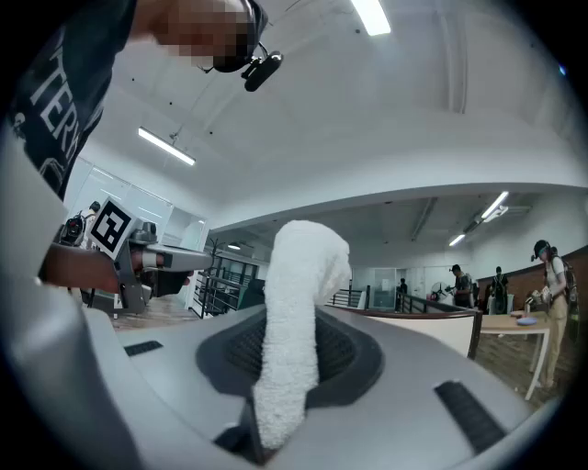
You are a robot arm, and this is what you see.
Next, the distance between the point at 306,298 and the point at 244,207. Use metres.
About 2.8 m apart.

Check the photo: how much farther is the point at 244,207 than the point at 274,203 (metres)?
Looks like 0.5 m.

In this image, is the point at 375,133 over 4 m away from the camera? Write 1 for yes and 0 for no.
0

